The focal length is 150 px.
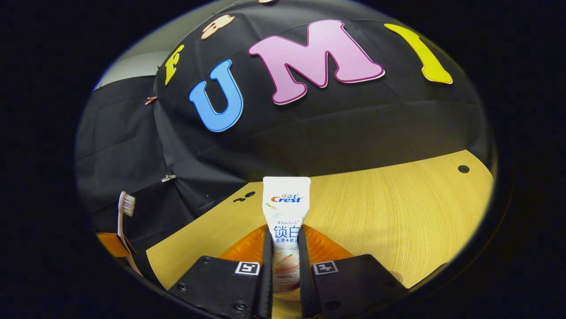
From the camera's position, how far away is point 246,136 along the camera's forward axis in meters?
0.570

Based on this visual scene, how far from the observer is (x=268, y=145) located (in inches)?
21.86

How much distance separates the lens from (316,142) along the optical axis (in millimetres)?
470

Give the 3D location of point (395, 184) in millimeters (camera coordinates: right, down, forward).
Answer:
(295, 61, 284)

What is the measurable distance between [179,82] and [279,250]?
957 mm

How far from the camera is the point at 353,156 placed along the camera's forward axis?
1.435 feet

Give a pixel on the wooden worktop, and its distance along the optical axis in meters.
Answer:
[398,212], 0.199 meters

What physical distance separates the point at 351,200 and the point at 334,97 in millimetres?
327

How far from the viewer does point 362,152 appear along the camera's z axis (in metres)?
0.416

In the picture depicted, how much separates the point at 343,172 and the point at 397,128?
264 mm

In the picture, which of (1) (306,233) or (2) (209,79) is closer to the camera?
(1) (306,233)

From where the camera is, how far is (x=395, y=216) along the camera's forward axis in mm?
195

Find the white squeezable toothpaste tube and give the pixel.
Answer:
(286, 221)

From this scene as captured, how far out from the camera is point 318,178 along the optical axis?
530 millimetres

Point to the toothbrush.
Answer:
(122, 204)

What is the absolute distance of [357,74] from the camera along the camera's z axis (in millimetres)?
285

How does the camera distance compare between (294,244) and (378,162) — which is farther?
(378,162)

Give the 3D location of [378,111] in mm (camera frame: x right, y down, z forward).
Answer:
(276, -172, 320)

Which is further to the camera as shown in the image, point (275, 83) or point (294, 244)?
point (275, 83)

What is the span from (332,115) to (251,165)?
0.432 m
